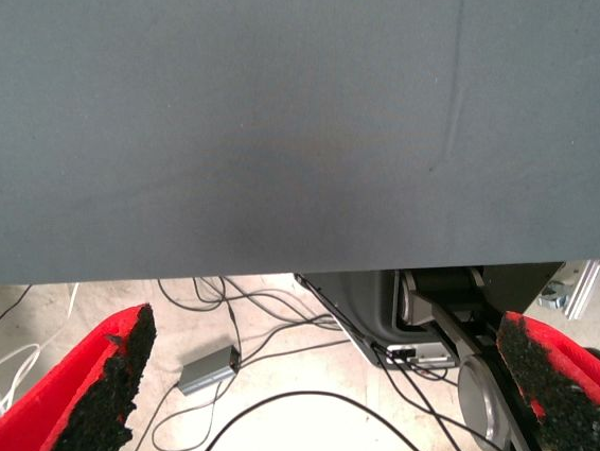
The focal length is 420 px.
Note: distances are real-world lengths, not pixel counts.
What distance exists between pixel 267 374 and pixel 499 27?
58.97 inches

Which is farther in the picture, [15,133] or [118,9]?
[15,133]

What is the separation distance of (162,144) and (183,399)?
5.198ft

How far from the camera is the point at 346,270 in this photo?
0.872 ft

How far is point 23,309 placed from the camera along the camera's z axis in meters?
1.399

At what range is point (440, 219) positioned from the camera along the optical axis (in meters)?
0.254

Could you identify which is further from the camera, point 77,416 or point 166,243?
point 166,243

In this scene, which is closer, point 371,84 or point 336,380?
point 371,84

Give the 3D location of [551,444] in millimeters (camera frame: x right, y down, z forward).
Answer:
(48, 41, 79)

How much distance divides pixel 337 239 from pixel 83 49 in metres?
0.174

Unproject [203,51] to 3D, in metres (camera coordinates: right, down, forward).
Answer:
(-0.050, -0.089, 0.210)

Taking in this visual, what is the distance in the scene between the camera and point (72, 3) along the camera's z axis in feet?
0.651

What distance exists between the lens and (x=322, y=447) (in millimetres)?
1717

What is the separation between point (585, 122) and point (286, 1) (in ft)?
0.586

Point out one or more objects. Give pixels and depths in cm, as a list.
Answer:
- small grey box [207, 369]: 142.3 cm

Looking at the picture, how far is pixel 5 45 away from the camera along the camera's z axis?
205 millimetres

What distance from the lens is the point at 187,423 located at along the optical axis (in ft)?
5.400

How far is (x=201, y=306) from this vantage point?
140.7cm
